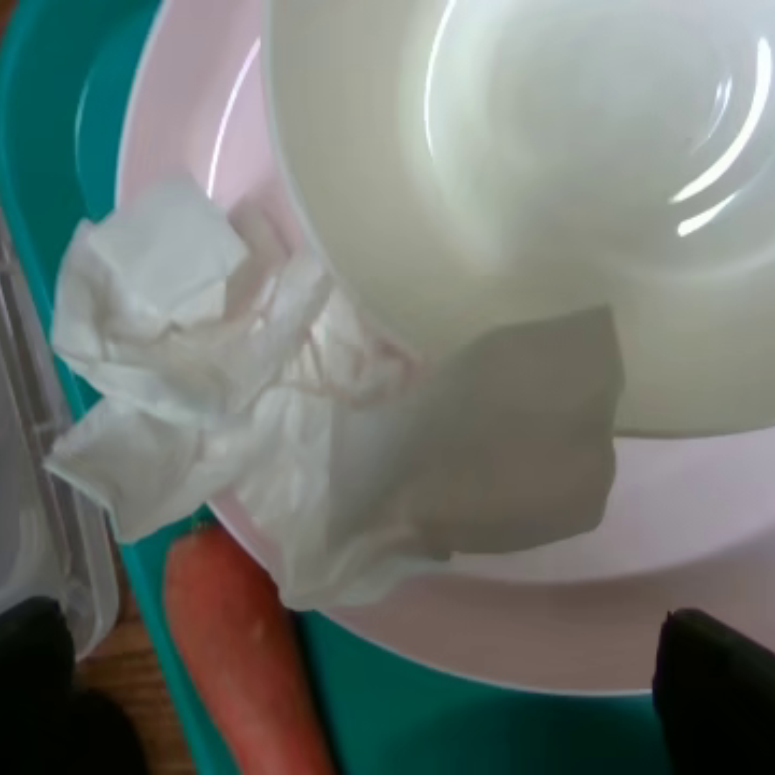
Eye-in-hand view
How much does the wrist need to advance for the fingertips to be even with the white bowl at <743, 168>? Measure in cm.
6.8 cm
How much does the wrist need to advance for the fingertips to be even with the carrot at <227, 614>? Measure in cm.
5.8 cm
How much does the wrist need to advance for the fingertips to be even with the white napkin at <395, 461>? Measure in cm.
2.0 cm
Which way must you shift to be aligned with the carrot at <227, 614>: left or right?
Left
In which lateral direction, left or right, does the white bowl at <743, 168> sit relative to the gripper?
Right
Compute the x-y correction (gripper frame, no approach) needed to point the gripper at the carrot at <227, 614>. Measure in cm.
3.3 cm to the left, 5.2 cm down
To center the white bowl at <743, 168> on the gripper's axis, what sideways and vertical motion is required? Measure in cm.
7.4 cm to the right, 5.2 cm up
